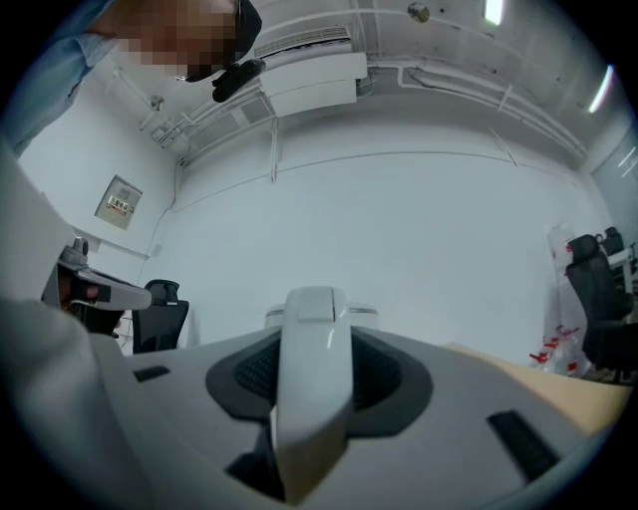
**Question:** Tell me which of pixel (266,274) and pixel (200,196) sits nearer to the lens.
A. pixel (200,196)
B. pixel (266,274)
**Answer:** B.

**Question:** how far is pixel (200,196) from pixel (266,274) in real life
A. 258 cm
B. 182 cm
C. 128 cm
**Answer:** C.

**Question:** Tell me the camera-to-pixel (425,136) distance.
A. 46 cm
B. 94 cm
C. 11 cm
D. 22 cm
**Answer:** B.

